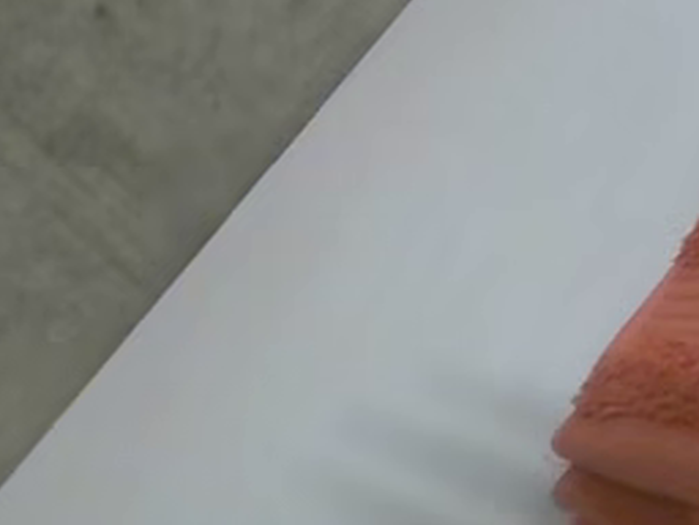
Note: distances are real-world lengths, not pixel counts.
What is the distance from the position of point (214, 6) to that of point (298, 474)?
38.5cm

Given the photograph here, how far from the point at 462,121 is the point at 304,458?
20.0 centimetres

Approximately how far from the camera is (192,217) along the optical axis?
2.300 ft

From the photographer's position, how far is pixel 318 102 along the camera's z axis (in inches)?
29.07

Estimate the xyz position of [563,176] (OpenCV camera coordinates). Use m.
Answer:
(0.084, -0.035, 0.425)

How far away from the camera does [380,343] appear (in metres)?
0.437

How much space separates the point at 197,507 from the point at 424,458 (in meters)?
0.128

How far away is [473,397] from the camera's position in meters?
0.367

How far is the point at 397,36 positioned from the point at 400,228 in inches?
10.62

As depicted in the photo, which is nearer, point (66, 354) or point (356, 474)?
point (356, 474)

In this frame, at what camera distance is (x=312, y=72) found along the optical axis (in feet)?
2.411

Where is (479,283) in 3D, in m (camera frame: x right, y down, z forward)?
(0.049, 0.007, 0.415)

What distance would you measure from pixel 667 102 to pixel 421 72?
0.809ft

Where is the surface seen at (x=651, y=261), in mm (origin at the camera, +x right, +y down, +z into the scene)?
(97, -1, 350)

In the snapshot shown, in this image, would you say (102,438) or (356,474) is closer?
(356,474)

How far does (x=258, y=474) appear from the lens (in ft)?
1.423

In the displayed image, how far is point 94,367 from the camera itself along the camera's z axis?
0.676 meters

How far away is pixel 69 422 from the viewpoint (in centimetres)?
65.1

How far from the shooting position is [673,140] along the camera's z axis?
15.26 inches

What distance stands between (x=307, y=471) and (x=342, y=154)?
26.5 centimetres
